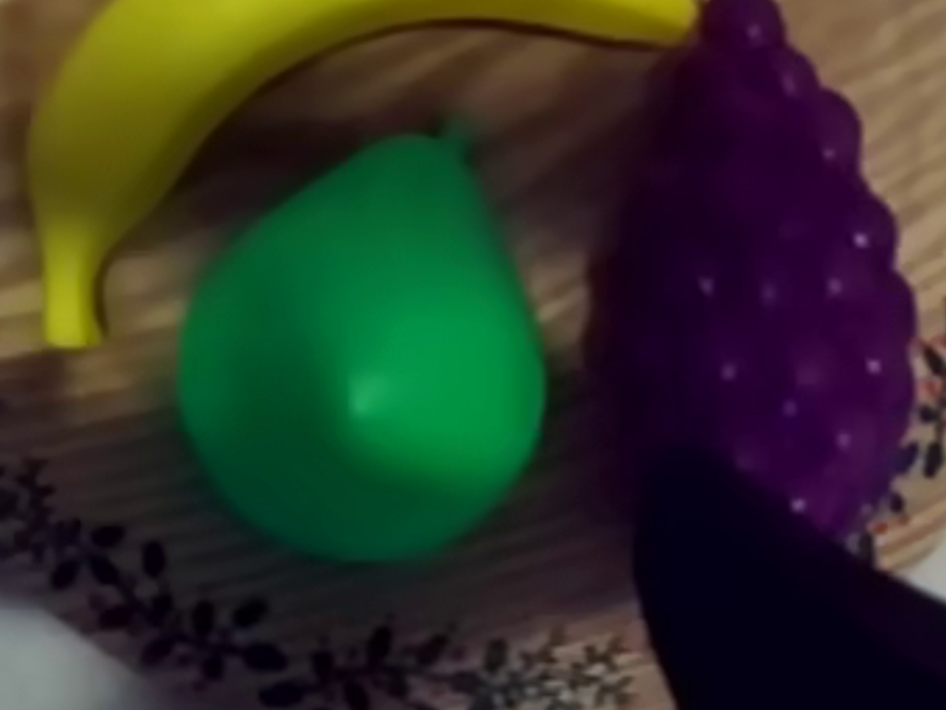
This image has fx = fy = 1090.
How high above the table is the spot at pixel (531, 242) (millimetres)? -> 0 millimeters.
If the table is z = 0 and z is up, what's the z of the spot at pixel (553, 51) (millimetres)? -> 0 millimeters.
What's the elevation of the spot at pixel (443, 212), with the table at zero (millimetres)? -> 44 millimeters.
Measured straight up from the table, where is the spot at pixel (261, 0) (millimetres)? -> 30 millimeters.
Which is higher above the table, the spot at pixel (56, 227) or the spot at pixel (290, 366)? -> The spot at pixel (290, 366).
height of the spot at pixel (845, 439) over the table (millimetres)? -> 53 millimeters.
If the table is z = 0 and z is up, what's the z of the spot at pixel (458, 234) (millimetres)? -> 47 millimeters.
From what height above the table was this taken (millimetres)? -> 222 millimeters.
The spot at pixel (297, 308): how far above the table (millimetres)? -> 54 millimeters.
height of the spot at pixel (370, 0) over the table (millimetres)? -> 27 millimeters.
